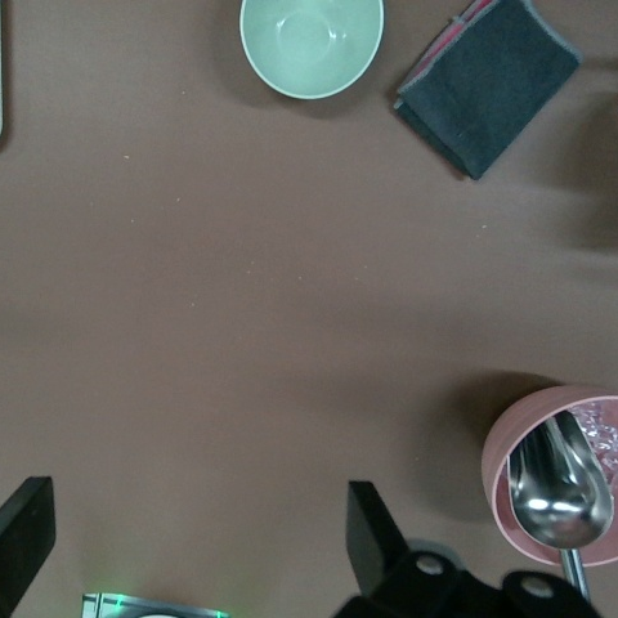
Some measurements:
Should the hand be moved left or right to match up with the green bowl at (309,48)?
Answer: right
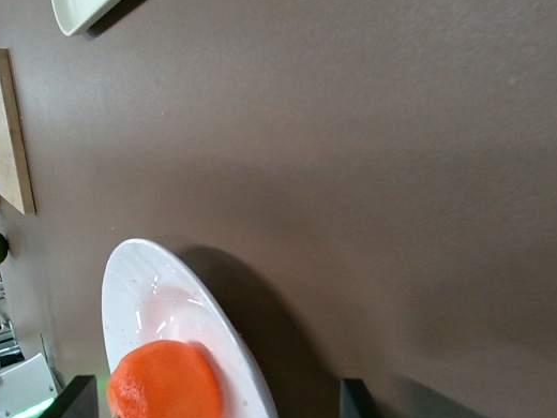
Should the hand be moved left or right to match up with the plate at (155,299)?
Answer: left
